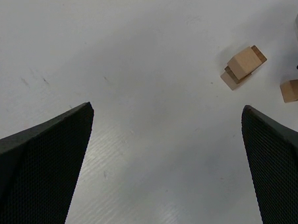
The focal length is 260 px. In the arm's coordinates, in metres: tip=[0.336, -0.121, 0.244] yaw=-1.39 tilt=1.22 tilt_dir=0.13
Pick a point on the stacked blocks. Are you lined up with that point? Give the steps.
Stacked blocks: at (244, 67)
Going straight down, the gripper lands at: (151, 143)
Offset right in the picture: about 0.117 m
Offset up in the picture: about 0.096 m
Picture right, in the arm's axes = (cos(yaw), sin(yaw)) = (cos(-1.39), sin(-1.39)) = (0.180, -0.984)
Picture up, in the arm's axes = (-sin(yaw), cos(yaw)) = (0.984, 0.180)
Move = offset right * picture right + offset up * picture up = 0.117 * (0.180, -0.984) + 0.096 * (0.984, 0.180) = (0.116, -0.098) m
Target = tip + move = (0.336, -0.121) + (0.116, -0.098) = (0.452, -0.219) m
Length of the move = sqrt(0.116^2 + (-0.098)^2) = 0.152 m
Lined up (within 0.02 m)? 0.152 >= 0.02, so no
